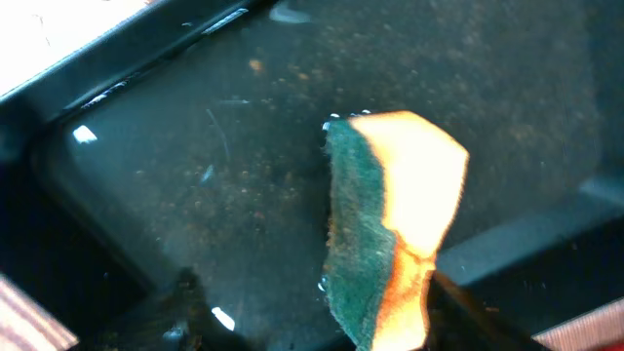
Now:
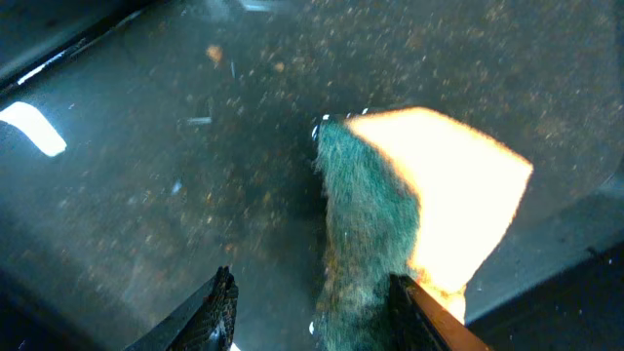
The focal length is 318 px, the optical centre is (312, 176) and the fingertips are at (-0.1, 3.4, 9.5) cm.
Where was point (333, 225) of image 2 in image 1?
[335, 196]
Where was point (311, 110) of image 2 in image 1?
[325, 110]
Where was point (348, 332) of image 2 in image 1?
[341, 283]
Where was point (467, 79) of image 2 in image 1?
[448, 89]
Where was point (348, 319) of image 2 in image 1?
[341, 272]
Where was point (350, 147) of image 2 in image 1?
[352, 138]
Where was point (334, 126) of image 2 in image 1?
[339, 122]
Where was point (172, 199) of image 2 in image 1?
[217, 173]
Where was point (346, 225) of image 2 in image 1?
[343, 196]
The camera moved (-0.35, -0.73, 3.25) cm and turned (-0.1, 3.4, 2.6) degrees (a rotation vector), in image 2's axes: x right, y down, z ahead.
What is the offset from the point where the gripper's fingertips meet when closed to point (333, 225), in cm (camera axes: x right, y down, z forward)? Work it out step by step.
In image 1: (335, 196)
Lens distortion: small
Without the rotation = (335, 196) rotated by (0.1, -3.4, -2.6) degrees = (317, 195)
Disparity in y = 195 - 225 = -30 px
Pixels from centre = 195 - 176 = 19 px
Depth = (focal length * move down - pixels from centre * move ahead) / disparity = (318 * (-0.73) - 19 * 3.25) / (-30) = (-232.14 - 61.75) / (-30) = -293.89 / (-30) = 9.8 cm
Right of the camera = (x - centre x) * depth / focal length = (333 - 312) * 9.8 / 318 = 0.6 cm
Down from the camera = (y - centre y) * depth / focal length = (225 - 176) * 9.8 / 318 = 1.5 cm
Offset = (right, down, depth) - fingertips = (0.6, 1.5, 9.8) - (-0.1, 3.4, 9.5) = (0.7, -1.9, 0.3) cm
Between the fingers? maybe
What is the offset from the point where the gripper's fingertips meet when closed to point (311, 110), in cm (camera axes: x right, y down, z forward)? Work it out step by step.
In image 1: (325, 110)
Lens distortion: small
Without the rotation = (325, 110) rotated by (0.1, -3.4, -2.6) degrees = (303, 109)
Disparity in x = 303 - 311 = -8 px, too small to triangulate
Estimated depth: about 10.3 cm
Right of the camera = (x - centre x) * depth / focal length = (311 - 312) * 10.3 / 318 = 0.0 cm
Down from the camera = (y - centre y) * depth / focal length = (110 - 176) * 10.3 / 318 = -2.1 cm
Offset = (right, down, depth) - fingertips = (0.0, -2.1, 10.3) - (-0.1, 3.4, 9.5) = (0.1, -5.5, 0.8) cm
Between the fingers? no
